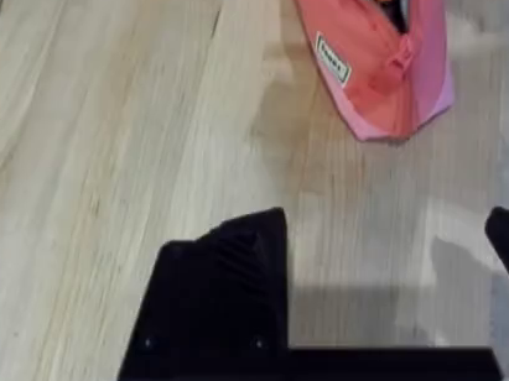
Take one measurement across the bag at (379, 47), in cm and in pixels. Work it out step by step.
True span: about 9.2 cm
Edge pixels: (312, 53), (446, 42)
Apparent span = sqrt((446 - 312)^2 + (53 - 42)^2) = 134 px
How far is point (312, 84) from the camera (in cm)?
34.9
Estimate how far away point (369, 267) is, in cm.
30.7
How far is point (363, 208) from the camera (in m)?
0.319
